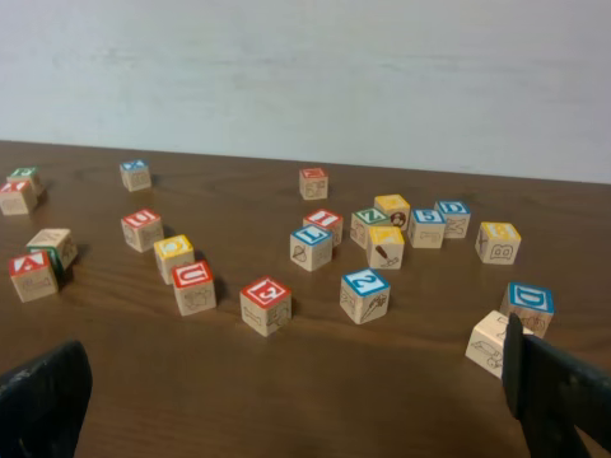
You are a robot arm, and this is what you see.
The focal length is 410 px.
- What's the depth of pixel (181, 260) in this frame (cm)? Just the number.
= 37.0
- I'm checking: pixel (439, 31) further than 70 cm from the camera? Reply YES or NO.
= NO
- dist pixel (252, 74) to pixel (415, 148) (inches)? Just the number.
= 9.9
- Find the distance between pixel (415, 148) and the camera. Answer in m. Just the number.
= 0.589
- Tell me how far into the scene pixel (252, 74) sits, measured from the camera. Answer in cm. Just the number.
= 57.2
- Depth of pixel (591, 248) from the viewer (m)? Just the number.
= 0.442
